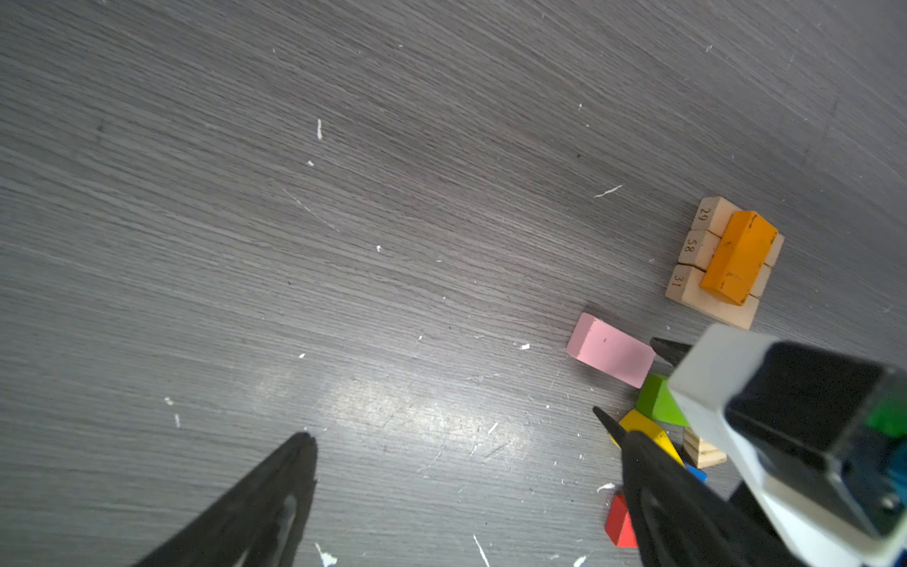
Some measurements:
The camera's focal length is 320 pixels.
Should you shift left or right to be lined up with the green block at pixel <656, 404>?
right
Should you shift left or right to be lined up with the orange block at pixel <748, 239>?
right
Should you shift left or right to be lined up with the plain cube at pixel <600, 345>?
right
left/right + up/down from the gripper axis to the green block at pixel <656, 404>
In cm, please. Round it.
14 cm right and 10 cm down
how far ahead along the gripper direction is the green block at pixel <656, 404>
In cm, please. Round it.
10 cm
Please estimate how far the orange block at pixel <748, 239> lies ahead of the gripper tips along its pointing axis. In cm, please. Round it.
14 cm
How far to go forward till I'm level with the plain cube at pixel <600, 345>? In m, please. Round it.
0.11 m
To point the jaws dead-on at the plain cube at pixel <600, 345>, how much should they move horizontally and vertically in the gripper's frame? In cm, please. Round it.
9 cm right and 5 cm down
